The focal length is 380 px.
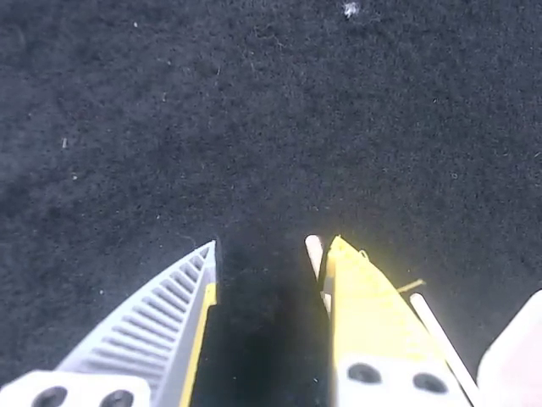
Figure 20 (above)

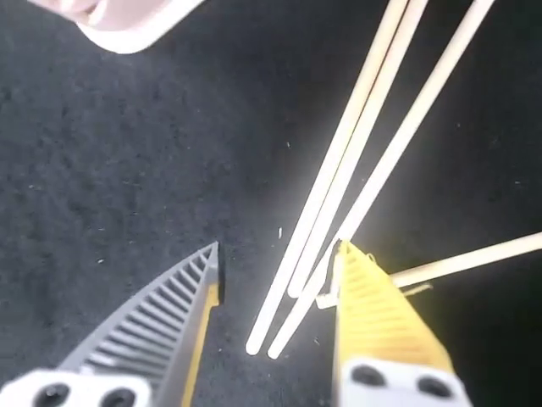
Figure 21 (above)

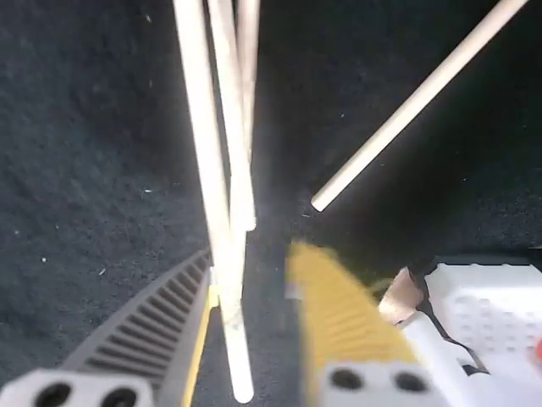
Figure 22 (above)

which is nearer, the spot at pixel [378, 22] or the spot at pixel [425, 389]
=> spot at pixel [425, 389]
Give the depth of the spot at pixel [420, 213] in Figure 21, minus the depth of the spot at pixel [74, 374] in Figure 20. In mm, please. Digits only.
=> 78
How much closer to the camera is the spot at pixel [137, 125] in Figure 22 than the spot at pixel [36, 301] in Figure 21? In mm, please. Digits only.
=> 48
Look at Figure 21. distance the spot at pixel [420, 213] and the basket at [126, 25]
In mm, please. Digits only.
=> 128
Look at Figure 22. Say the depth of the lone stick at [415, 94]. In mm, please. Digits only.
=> 127
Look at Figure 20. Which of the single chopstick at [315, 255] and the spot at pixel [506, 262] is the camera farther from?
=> spot at pixel [506, 262]
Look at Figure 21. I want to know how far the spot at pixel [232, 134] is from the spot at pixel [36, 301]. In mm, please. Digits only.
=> 115
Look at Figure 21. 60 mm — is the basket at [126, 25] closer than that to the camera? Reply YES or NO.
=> NO
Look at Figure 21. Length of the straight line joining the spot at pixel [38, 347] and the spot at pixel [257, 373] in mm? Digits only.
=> 99
